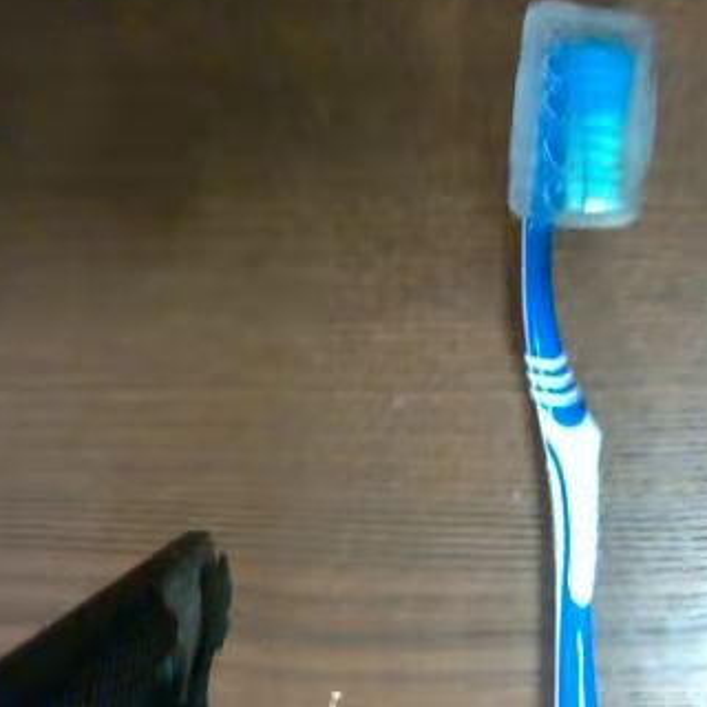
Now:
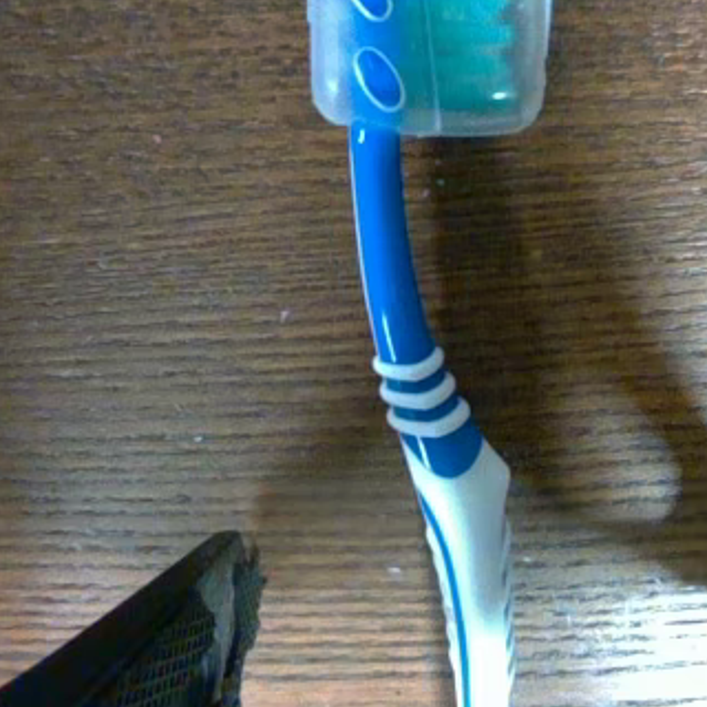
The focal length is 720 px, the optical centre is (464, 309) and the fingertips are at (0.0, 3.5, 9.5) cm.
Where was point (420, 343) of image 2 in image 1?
[556, 344]
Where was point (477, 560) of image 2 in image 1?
[581, 484]
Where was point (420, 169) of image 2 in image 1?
[564, 256]
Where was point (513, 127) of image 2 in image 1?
[628, 228]
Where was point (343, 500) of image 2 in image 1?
[489, 447]
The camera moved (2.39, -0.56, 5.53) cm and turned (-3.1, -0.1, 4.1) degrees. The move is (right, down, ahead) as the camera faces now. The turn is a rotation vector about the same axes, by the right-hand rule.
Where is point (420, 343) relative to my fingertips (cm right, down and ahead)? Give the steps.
Match in image 1: (556, 344)
Lens distortion: small
With the camera's turn undone = (556, 344) rotated by (3.1, 0.1, -4.1) degrees = (558, 298)
Disparity in x = 558 - 420 = 138 px
Pixels from centre = 558 - 464 = 94 px
Depth = (focal length * move right - pixels from centre * move ahead) / disparity = (720 * 2.39 - 94 * 5.53) / 138 = (1720.8 - 519.82) / 138 = 1200.98 / 138 = 8.7 cm
Right of the camera = (x - centre x) * depth / focal length = (420 - 464) * 8.7 / 720 = -0.5 cm
Down from the camera = (y - centre y) * depth / focal length = (343 - 309) * 8.7 / 720 = 0.4 cm
Offset = (right, down, depth) - fingertips = (-0.5, 0.4, 8.7) - (0.0, 3.5, 9.5) = (-0.5, -3.1, -0.8) cm
If I closed now, would that point be between the fingertips? no
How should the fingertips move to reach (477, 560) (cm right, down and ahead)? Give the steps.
Match in image 1: (581, 484)
Lens distortion: small
With the camera's turn undone = (581, 484) rotated by (3.1, 0.1, -4.1) degrees = (592, 435)
Disparity in y = 435 - 560 = -125 px
Pixels from centre = 435 - 309 = 126 px
Depth = (focal length * move down - pixels from centre * move ahead) / disparity = (720 * (-0.56) - 126 * 5.53) / (-125) = (-403.2 - 696.78) / (-125) = -1099.98 / (-125) = 8.8 cm
Right of the camera = (x - centre x) * depth / focal length = (477 - 464) * 8.8 / 720 = 0.2 cm
Down from the camera = (y - centre y) * depth / focal length = (560 - 309) * 8.8 / 720 = 3.1 cm
Offset = (right, down, depth) - fingertips = (0.2, 3.1, 8.8) - (0.0, 3.5, 9.5) = (0.2, -0.4, -0.7) cm
If I closed now, would that point be between the fingertips? yes
